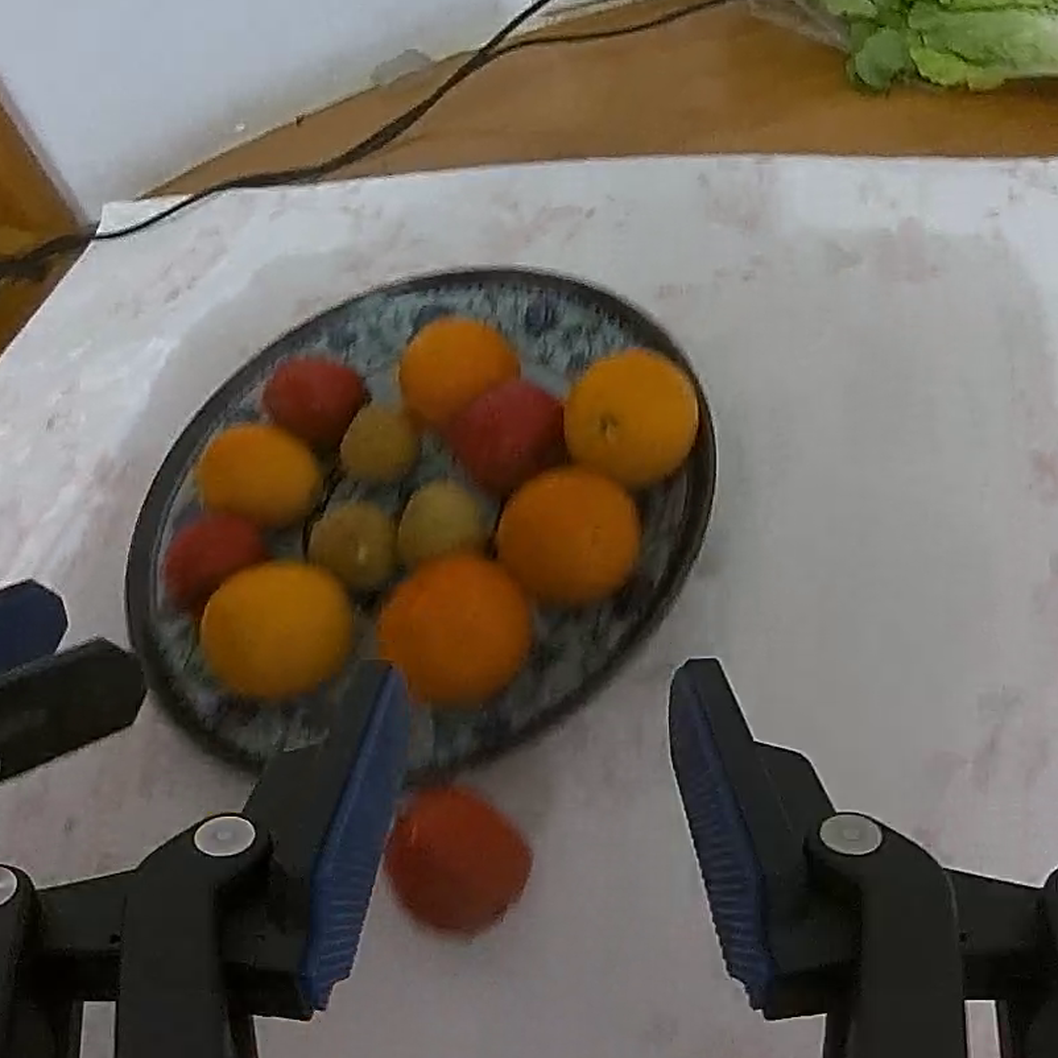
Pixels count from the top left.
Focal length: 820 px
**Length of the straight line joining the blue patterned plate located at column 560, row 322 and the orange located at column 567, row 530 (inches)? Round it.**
Roughly 4 inches.

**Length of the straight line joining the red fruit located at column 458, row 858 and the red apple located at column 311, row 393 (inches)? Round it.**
Roughly 6 inches.

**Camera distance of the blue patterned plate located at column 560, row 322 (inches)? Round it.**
Roughly 10 inches.

